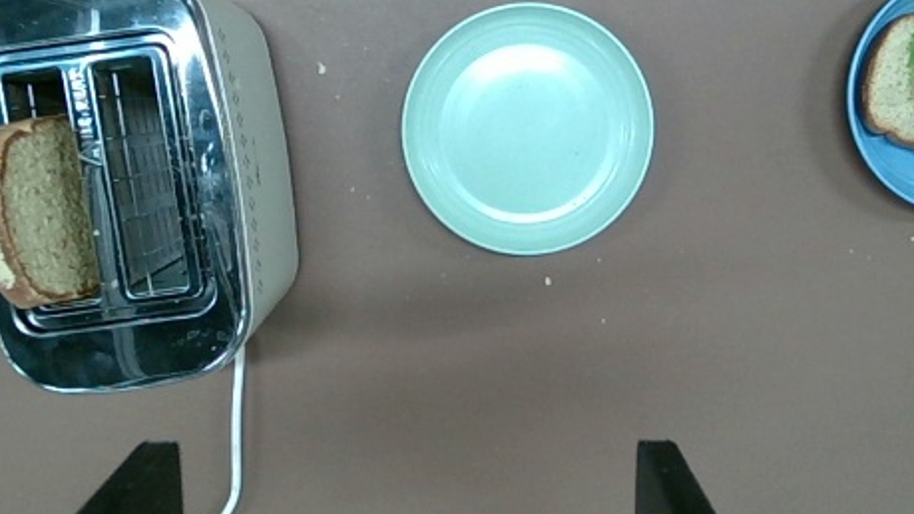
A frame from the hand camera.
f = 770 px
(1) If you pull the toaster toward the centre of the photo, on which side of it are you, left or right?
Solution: right
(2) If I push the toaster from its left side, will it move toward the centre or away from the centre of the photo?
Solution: toward the centre
